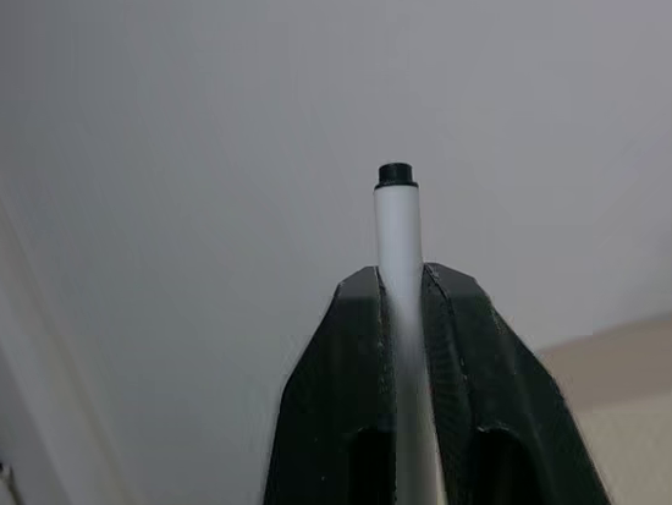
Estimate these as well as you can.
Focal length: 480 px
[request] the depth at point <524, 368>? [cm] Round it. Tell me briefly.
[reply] That's 6 cm.
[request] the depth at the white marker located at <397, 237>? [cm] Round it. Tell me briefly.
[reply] That's 9 cm.
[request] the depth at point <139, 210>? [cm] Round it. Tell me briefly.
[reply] That's 84 cm.
